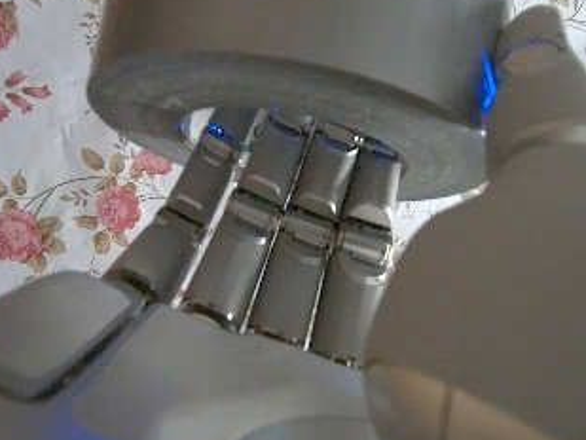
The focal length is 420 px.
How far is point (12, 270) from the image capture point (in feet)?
1.493

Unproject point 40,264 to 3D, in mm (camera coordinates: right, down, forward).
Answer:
(-279, 46, 464)

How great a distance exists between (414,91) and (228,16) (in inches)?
1.55

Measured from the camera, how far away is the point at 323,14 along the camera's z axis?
8.2 cm

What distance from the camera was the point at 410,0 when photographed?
0.086 meters

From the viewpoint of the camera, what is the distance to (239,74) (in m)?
0.092

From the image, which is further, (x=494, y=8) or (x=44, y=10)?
(x=44, y=10)

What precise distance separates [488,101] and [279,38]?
0.053 m

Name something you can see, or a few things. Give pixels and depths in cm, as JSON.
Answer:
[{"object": "tape roll", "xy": [304, 14], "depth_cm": 8.2}]

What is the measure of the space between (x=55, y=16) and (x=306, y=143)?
1.431ft

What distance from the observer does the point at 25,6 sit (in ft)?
1.406

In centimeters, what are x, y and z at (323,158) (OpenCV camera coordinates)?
(0.9, -1.6, 12.1)

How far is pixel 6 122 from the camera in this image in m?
0.436

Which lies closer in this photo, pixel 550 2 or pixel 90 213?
pixel 90 213

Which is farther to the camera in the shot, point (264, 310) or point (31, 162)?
point (31, 162)

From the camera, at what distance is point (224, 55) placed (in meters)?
0.086

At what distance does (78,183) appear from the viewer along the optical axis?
467 millimetres

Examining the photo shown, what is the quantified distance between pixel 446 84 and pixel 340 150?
1.53 inches
